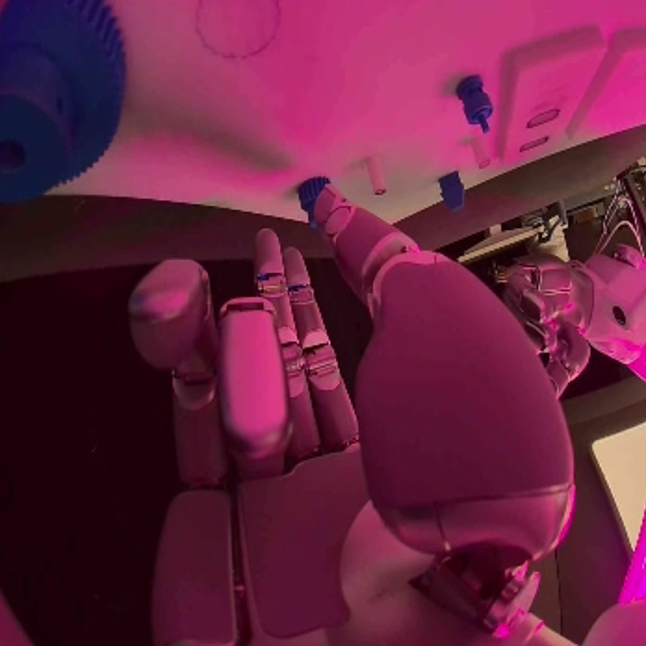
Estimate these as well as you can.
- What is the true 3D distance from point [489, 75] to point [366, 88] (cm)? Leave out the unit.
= 6.1
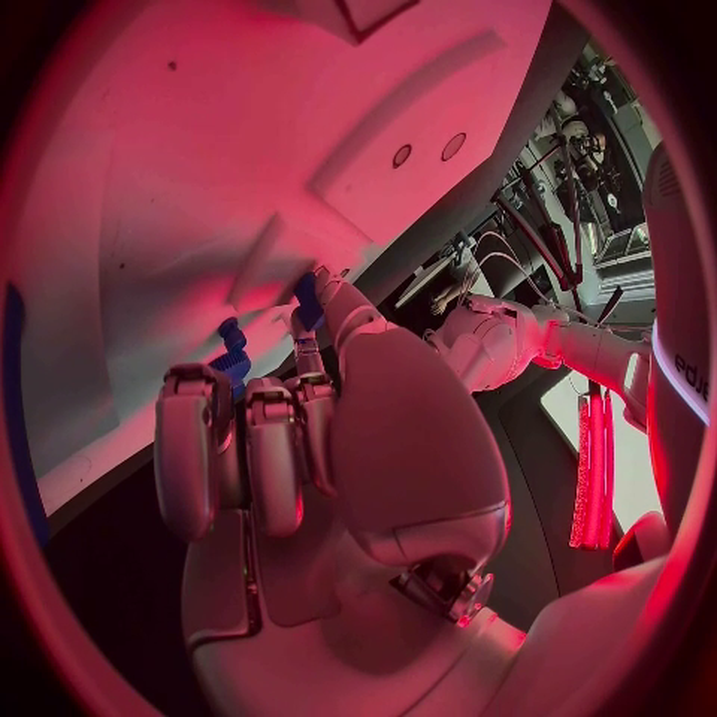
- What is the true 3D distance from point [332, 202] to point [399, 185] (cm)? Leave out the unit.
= 5.1
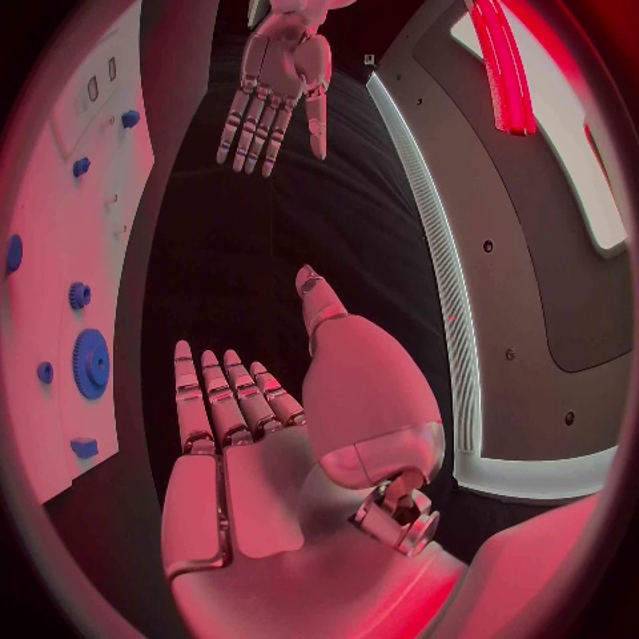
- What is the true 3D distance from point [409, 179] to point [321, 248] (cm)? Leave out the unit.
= 128.6
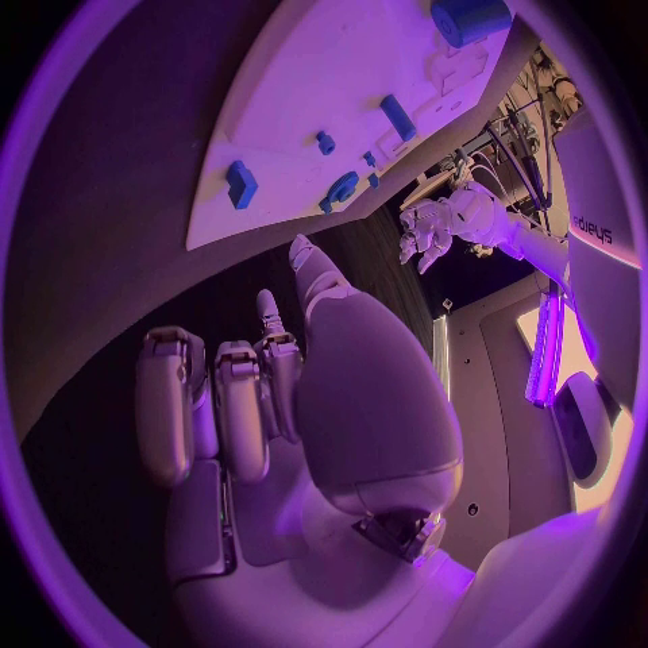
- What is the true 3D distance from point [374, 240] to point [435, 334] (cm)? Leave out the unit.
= 176.5
